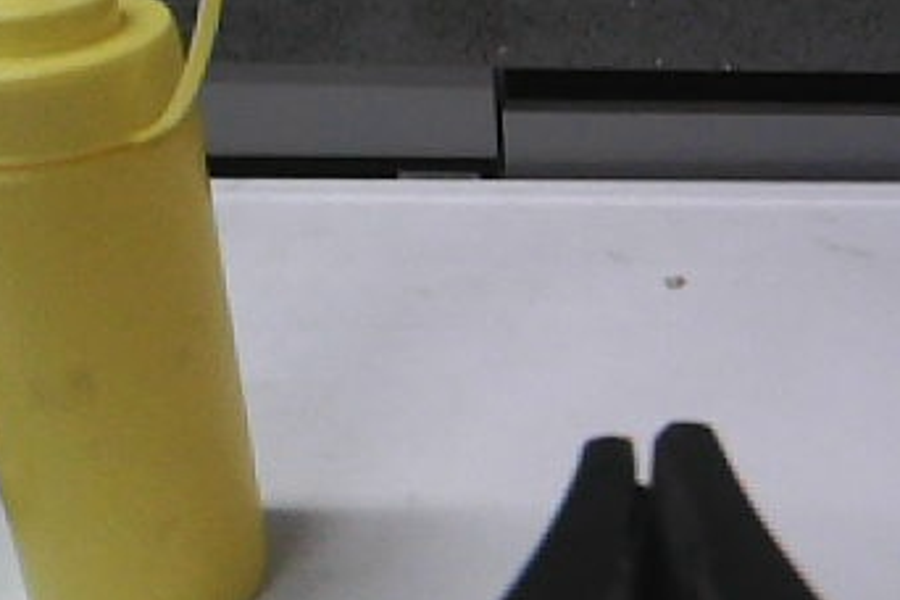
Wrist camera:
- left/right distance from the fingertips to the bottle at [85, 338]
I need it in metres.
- left: 0.132 metres
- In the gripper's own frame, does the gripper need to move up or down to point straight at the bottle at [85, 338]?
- down
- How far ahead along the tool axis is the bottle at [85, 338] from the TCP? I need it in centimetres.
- ~16.7 centimetres
